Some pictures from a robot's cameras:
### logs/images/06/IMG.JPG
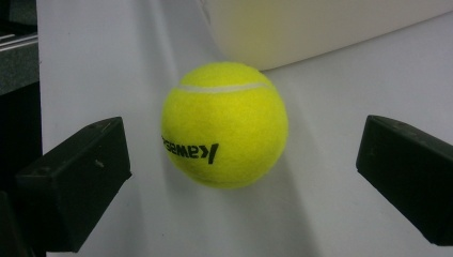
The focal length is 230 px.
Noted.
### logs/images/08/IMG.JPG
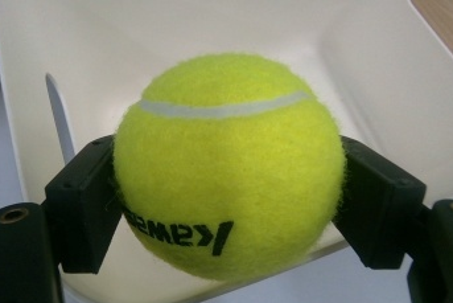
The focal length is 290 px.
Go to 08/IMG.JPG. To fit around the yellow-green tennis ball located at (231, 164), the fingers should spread 2.4 inches.
